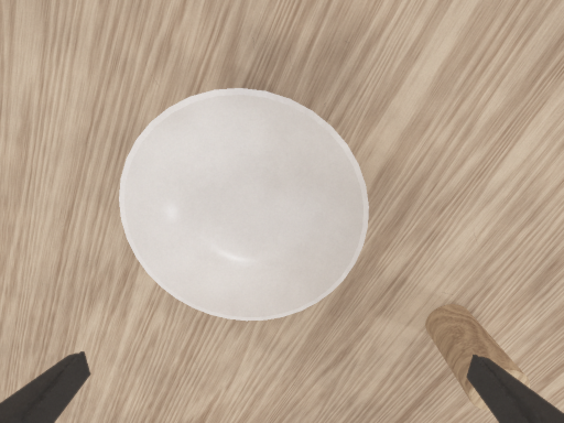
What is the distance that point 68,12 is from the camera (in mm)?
155

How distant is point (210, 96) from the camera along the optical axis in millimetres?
140

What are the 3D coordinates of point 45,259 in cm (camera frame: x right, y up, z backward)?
(-18.5, -3.8, -21.4)

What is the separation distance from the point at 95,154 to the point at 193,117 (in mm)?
84

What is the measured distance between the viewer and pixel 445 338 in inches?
7.94

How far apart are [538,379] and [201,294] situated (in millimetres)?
311

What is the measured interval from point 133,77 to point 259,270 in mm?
150

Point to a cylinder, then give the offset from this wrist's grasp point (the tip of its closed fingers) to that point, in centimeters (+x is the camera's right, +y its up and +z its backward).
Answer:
[464,343], offset (12.7, -4.9, -11.3)

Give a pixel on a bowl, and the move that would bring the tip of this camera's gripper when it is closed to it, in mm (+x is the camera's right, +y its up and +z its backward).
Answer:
(243, 204), offset (-26, 47, -114)

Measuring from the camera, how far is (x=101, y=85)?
16.9 cm

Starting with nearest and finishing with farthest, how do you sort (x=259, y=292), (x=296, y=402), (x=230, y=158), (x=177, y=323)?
(x=230, y=158)
(x=259, y=292)
(x=177, y=323)
(x=296, y=402)

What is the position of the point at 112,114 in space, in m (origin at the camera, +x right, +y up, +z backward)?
(-0.108, 0.062, -0.175)

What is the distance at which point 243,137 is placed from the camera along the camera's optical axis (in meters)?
0.170

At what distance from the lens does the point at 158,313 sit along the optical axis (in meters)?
0.231

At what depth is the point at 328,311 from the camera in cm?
22.7

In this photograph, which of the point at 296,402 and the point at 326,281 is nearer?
the point at 326,281

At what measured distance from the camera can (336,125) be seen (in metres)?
0.174

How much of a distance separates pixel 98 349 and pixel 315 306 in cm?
20.0

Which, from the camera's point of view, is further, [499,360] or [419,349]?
[419,349]
